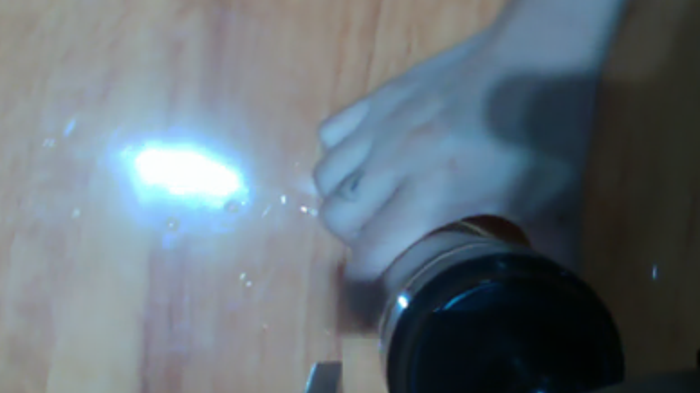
1. In terms of distance from the camera, does the spot at (455, 237) exceed the spot at (166, 85)?
nope
2. How far is the spot at (293, 357) from me, looking through this camera?
roughly 33.3 cm
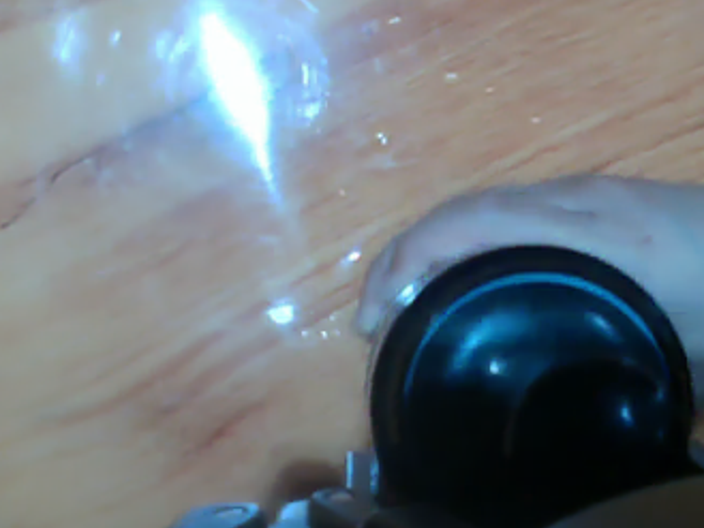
3. How far is the spot at (142, 315) from me, looking through this camera?
roughly 29.8 cm
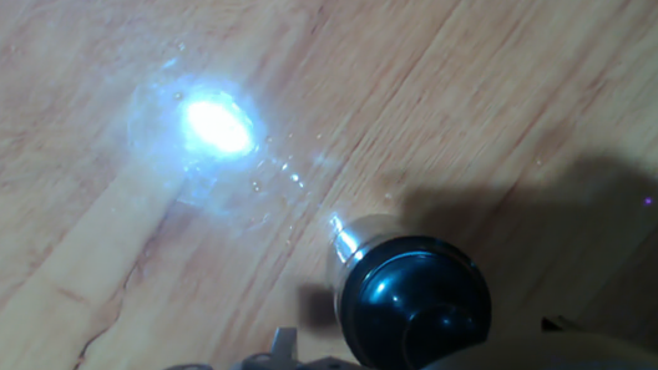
4. How far is the spot at (193, 145) from me, looking through this camera?
roughly 33.8 cm
